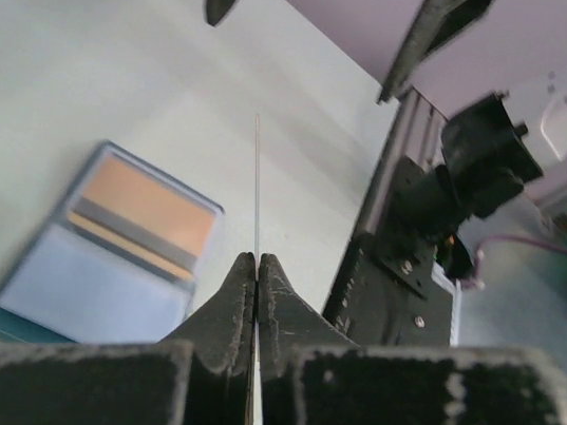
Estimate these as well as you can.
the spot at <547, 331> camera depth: 552 mm.
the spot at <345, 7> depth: 697 mm.
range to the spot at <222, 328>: 85 mm.
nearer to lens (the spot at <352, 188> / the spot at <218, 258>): The spot at <218, 258>.
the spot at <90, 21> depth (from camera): 392 mm.
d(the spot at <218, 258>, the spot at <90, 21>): 245 mm.
